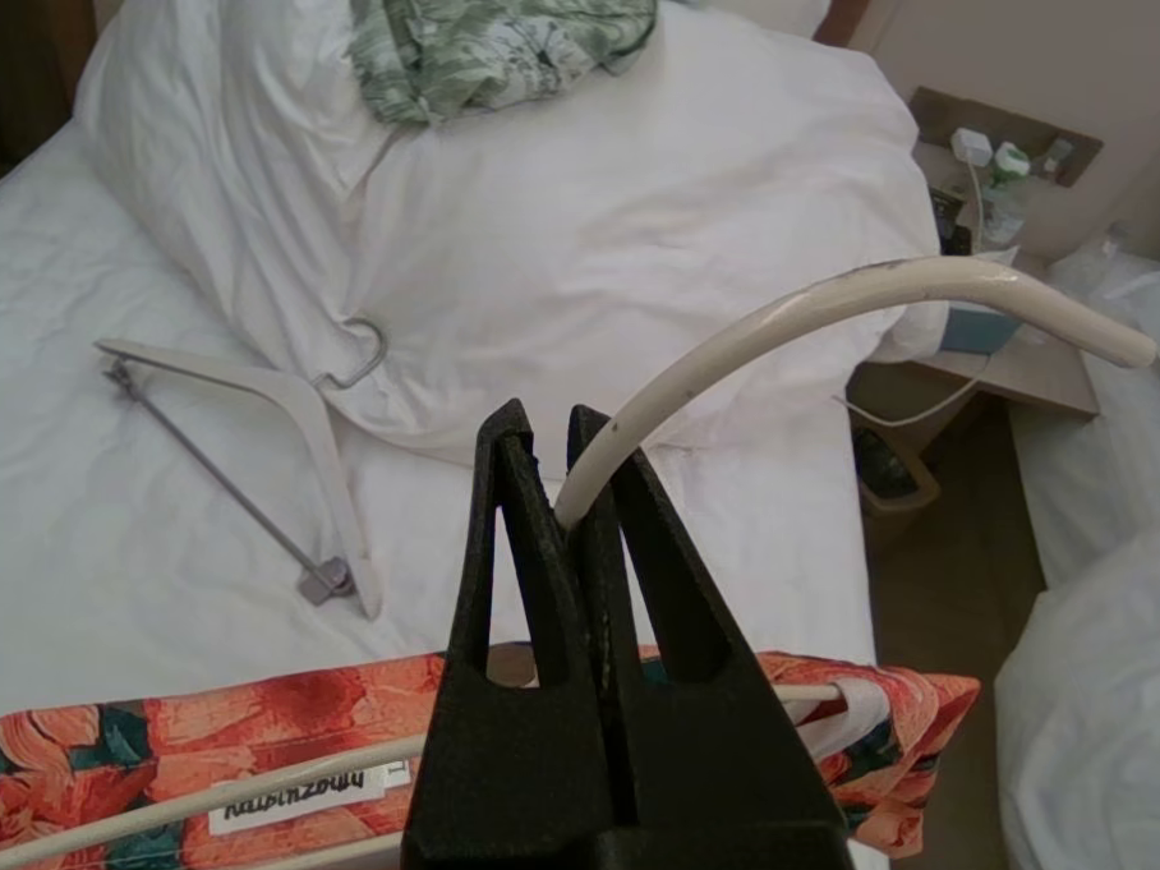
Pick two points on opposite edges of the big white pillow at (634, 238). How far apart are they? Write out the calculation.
Real size ≈ 96.4 cm
Opposite edges: (152, 233), (935, 242)
Apparent size = √((935 - 152)² + (242 - 233)²) = 783 px
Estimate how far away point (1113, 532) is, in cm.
121.7
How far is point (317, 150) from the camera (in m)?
0.834
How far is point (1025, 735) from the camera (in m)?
1.051
